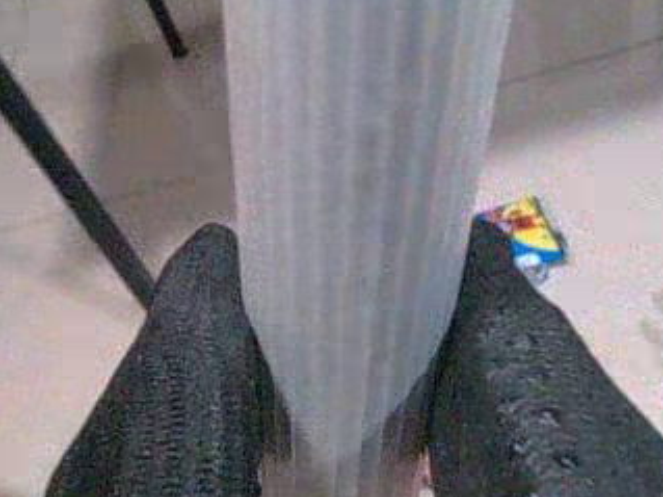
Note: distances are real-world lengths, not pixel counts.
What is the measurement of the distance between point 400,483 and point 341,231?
0.038 metres

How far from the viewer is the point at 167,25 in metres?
1.348

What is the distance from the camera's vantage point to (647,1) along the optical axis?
1158 mm

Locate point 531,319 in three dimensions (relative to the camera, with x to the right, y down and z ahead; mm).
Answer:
(17, 6, 73)

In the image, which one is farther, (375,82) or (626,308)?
(626,308)

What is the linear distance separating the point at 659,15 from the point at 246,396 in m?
1.193

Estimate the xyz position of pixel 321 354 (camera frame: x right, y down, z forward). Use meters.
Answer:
(-0.001, 0.009, 0.072)

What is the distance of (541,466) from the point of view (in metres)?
0.061

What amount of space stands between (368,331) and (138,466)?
21 mm

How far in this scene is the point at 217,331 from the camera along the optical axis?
0.245 ft

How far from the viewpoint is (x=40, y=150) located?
2.587 feet

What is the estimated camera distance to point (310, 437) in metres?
0.081

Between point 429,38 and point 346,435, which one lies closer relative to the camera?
point 429,38

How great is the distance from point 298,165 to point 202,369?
0.068 feet

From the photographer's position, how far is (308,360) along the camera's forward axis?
74mm

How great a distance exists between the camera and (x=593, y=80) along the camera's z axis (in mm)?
1098

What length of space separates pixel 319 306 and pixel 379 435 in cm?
1.8

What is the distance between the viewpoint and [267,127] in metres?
0.060

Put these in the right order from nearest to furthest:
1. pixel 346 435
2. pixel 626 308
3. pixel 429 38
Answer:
pixel 429 38 < pixel 346 435 < pixel 626 308

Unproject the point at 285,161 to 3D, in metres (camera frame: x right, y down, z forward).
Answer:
(-0.003, -0.006, 0.061)

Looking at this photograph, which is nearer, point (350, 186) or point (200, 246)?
point (350, 186)

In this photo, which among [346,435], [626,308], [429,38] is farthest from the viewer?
[626,308]
